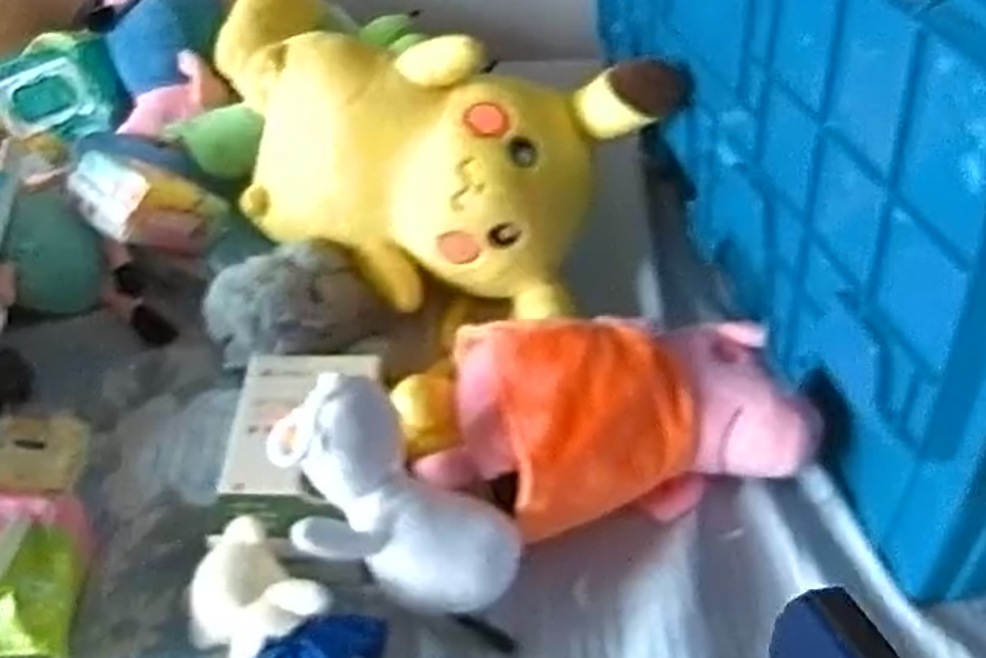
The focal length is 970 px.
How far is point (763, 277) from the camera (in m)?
0.468
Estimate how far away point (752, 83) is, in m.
0.448
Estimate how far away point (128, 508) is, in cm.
51.6
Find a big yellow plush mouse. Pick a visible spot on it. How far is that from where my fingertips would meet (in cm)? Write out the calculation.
Where the fingertips would meet: pixel (384, 579), depth ~ 12.9 cm
Big yellow plush mouse: pixel (442, 171), depth ~ 56.2 cm
Ahead = object depth - fingertip depth = 56.2 - 12.9 = 43.3 cm
Right of the fingertips ~ 3.8 cm
Down from the fingertips ~ -12.0 cm
Distance = sqrt(ahead**2 + right**2 + down**2) = sqrt(43.3**2 + 3.8**2 + (-12.0)**2) = 45.1 cm
